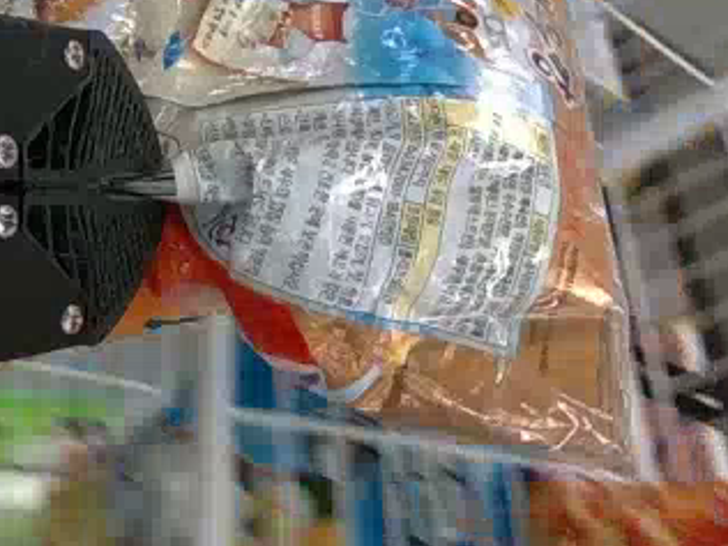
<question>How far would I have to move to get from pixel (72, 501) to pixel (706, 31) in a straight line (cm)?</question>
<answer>Pixel (706, 31) lies at a distance from pixel (72, 501) of about 143.3 centimetres.</answer>
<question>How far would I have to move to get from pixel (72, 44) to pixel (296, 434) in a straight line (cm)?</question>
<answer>Pixel (296, 434) lies at a distance from pixel (72, 44) of about 32.5 centimetres.</answer>
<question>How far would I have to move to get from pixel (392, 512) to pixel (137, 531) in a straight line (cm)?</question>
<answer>Pixel (137, 531) lies at a distance from pixel (392, 512) of about 14.0 centimetres.</answer>
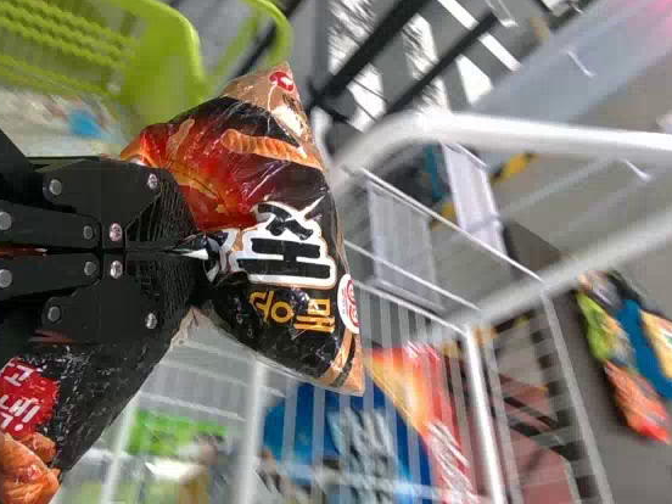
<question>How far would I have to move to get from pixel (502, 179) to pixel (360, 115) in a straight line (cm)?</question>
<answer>Pixel (360, 115) lies at a distance from pixel (502, 179) of about 84.4 centimetres.</answer>
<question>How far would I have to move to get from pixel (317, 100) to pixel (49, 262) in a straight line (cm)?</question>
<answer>Pixel (49, 262) lies at a distance from pixel (317, 100) of about 222.8 centimetres.</answer>
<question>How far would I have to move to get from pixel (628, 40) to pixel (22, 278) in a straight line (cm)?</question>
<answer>Pixel (22, 278) lies at a distance from pixel (628, 40) of about 207.0 centimetres.</answer>
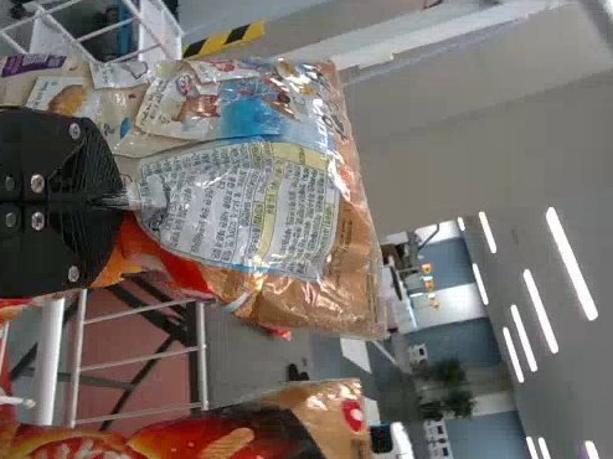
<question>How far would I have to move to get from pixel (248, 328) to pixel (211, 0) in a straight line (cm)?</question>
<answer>Pixel (211, 0) lies at a distance from pixel (248, 328) of about 145.9 centimetres.</answer>
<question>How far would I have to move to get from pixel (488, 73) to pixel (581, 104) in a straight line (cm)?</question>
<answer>Pixel (581, 104) lies at a distance from pixel (488, 73) of about 30.4 centimetres.</answer>
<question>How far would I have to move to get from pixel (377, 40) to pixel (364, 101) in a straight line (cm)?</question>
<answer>Pixel (364, 101) lies at a distance from pixel (377, 40) of about 137.1 centimetres.</answer>
